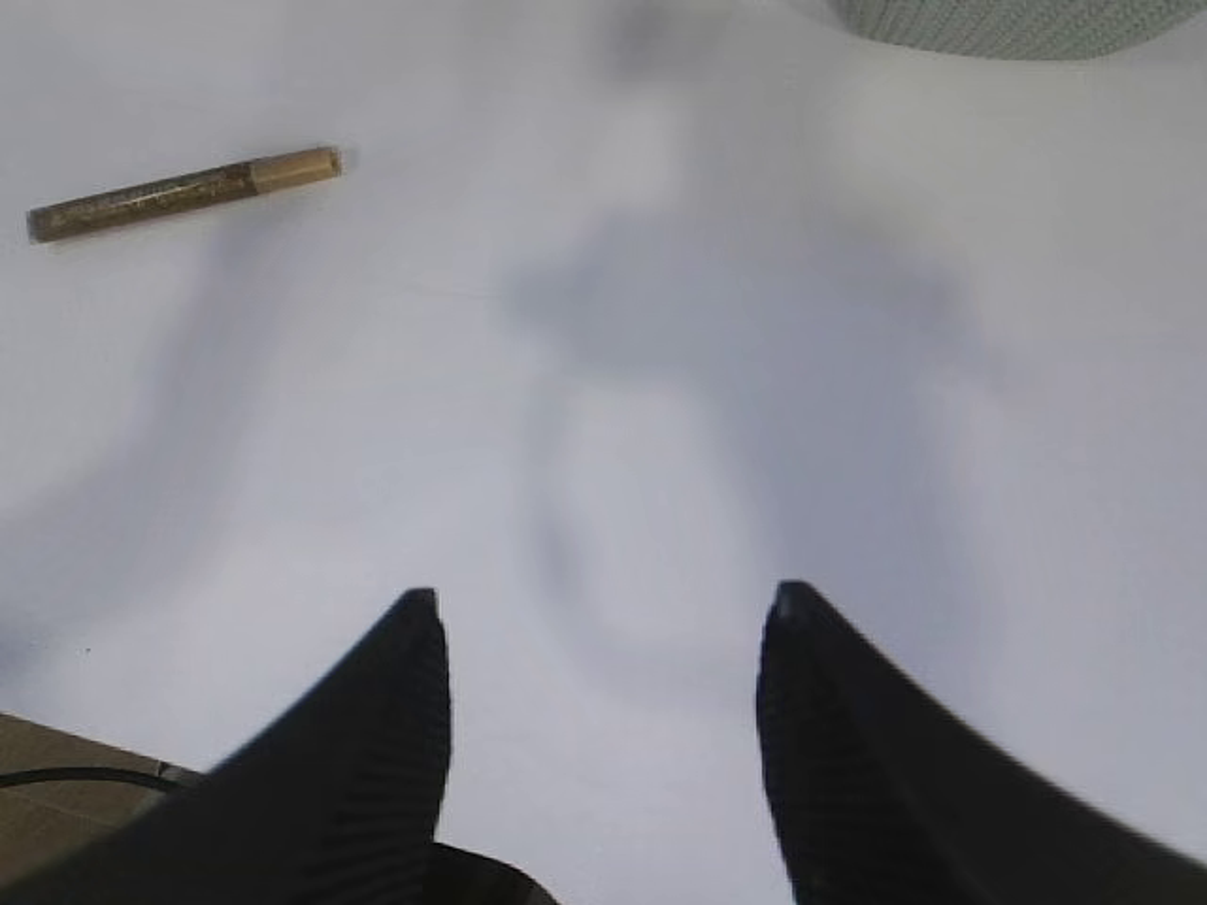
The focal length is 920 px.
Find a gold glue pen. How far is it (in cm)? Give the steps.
Location: (185, 195)
Endpoints: (29, 229), (340, 159)
Size in pixels = sqrt((340 - 29)**2 + (229 - 159)**2) = 319 px
Physical size ~ 13.0 cm
Distance from the camera = focal length * physical size / size in pixels = 920 * 13.0 / 319 = 37.5 cm
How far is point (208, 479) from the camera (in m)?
0.376
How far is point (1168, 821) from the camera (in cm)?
33.8
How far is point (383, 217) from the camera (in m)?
0.377
